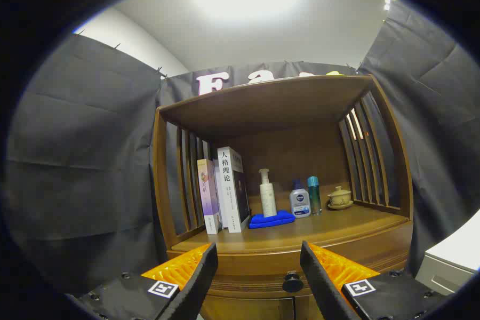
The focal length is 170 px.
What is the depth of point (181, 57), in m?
1.373
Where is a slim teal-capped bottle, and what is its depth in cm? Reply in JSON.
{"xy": [313, 181], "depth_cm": 55.4}
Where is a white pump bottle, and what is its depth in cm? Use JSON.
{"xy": [265, 186], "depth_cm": 56.0}
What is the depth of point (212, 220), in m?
0.452
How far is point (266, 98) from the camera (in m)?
0.407
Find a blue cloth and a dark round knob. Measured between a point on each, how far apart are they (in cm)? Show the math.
Blue cloth: at (261, 221), depth ~ 48.7 cm
Dark round knob: at (292, 285), depth ~ 25.0 cm
Difference in the image plane ~ 9.3 cm
Depth difference = 48.7 - 25.0 = 23.7 cm
Straight-line distance = sqrt(difference in the image plane**2 + depth difference**2) = sqrt(9.3**2 + 23.7**2) = 25.5 cm
